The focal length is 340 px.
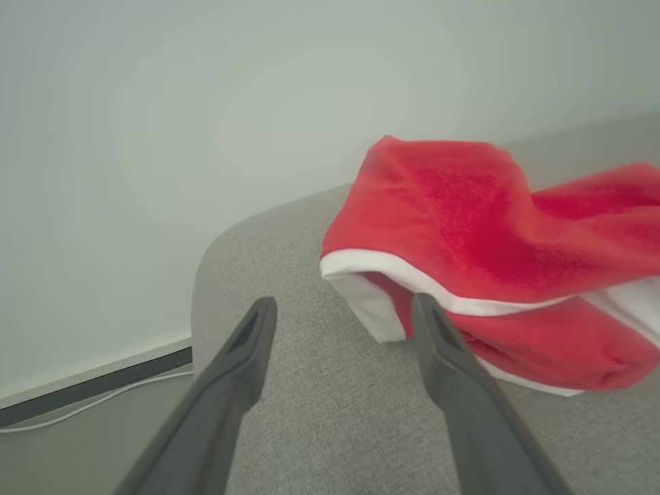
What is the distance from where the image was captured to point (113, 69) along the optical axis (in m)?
0.420

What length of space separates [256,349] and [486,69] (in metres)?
0.606

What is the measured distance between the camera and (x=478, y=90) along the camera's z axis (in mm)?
563

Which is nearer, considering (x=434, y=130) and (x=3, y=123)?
(x=3, y=123)

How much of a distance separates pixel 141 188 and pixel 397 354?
0.466 metres

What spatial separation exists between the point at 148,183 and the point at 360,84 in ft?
1.123

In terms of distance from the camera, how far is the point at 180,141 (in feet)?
1.593

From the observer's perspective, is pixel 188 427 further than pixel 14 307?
No

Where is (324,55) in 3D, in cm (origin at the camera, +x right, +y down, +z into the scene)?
(-0.8, -26.4, 48.7)

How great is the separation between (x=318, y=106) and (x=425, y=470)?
19.50 inches

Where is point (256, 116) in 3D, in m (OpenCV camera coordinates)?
(-0.105, -0.186, 0.501)

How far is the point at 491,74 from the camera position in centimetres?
54.6

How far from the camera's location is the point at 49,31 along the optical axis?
38.3 cm

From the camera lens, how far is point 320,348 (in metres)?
0.198

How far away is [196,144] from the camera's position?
494 mm

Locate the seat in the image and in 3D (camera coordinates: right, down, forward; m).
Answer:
(326, 412), at (-0.002, 0.084, 0.167)

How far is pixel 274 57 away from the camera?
18.48 inches

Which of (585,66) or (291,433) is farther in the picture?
(585,66)
